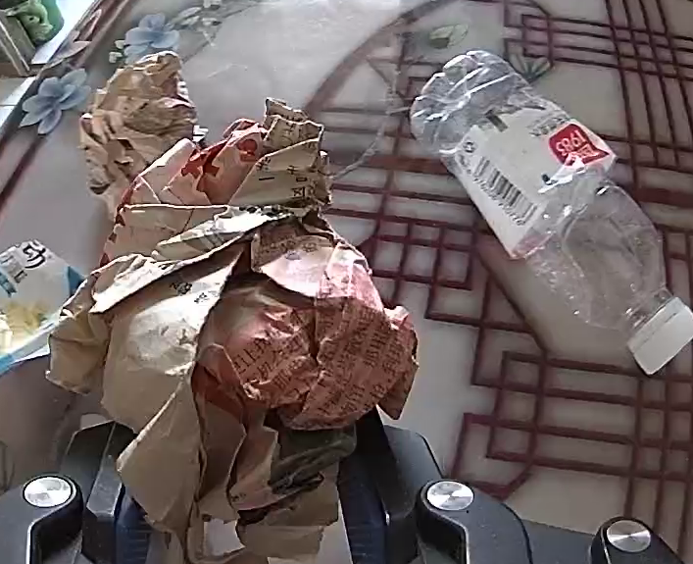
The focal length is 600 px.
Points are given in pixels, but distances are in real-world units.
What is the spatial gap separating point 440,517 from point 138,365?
50mm

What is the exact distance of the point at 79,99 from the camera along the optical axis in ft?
1.28

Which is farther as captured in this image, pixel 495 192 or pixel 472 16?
pixel 472 16

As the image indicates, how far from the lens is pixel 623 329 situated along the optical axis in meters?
0.25

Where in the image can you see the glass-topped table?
(679, 425)

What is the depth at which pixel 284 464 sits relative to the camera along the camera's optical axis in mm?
93

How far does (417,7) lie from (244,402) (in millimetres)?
376

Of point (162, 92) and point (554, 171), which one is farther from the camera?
point (162, 92)

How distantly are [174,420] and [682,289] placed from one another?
0.26m

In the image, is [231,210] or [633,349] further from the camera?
[633,349]

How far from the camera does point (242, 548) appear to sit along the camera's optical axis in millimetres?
109

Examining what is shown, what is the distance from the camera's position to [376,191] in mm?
316

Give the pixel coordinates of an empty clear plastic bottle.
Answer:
[544,207]

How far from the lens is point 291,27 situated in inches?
15.65

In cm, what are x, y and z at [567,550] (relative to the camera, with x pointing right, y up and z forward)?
(3.4, -3.9, 7.9)

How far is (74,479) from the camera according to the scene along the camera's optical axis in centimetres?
8.4

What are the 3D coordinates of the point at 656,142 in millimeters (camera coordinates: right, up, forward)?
(181, 74, 310)

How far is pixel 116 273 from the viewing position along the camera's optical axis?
98mm
